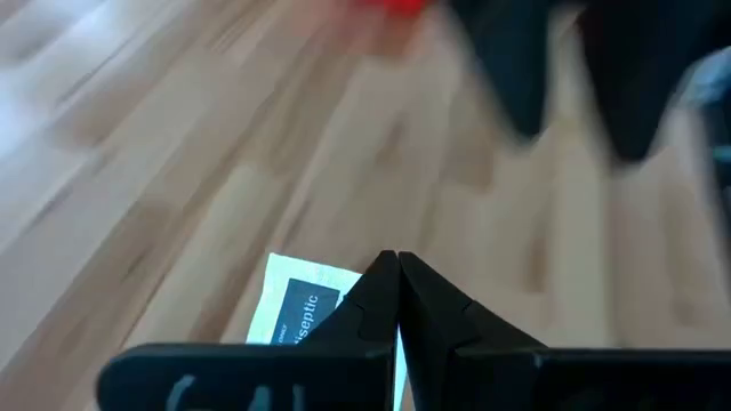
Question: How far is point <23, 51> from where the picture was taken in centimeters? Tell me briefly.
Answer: Roughly 27.4 centimeters.

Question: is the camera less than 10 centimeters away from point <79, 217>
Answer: no

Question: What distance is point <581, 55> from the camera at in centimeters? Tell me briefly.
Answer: Around 13.7 centimeters.

